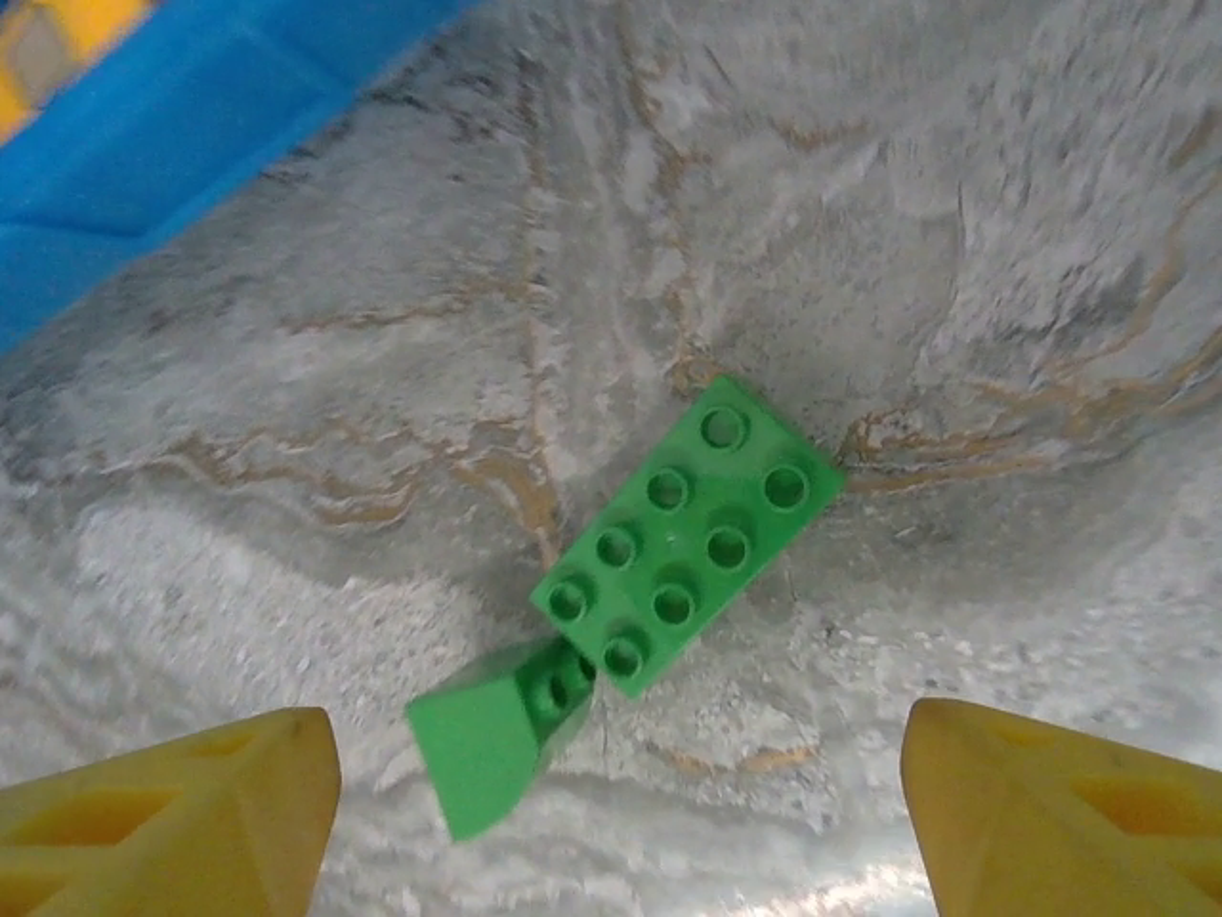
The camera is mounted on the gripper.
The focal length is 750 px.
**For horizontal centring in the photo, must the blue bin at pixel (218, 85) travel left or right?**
right

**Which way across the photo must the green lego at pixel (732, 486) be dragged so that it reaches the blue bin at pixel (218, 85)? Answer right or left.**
left

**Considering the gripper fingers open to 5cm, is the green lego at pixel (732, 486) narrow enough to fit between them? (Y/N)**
Y

